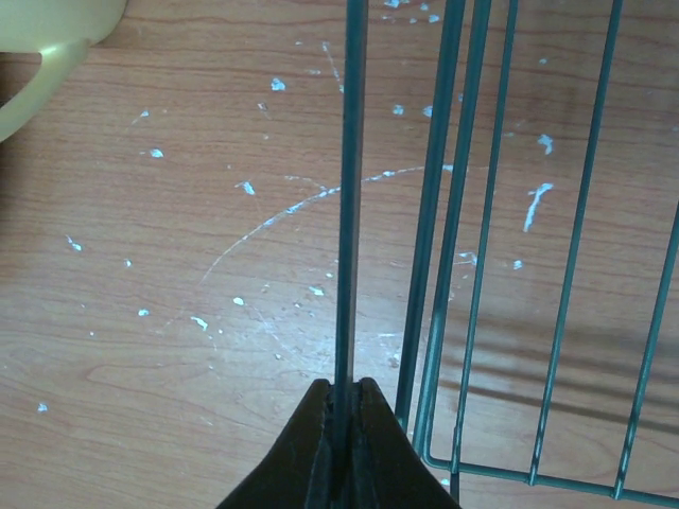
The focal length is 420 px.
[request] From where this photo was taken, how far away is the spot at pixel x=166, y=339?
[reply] about 22.0 centimetres
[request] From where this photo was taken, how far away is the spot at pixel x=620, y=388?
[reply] about 17.3 centimetres
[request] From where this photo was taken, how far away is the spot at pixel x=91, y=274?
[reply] about 22.1 centimetres
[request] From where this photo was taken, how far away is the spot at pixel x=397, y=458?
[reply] about 5.8 centimetres
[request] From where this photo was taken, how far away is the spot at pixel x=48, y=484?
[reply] about 27.1 centimetres
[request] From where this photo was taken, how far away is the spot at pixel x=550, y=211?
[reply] about 16.3 centimetres
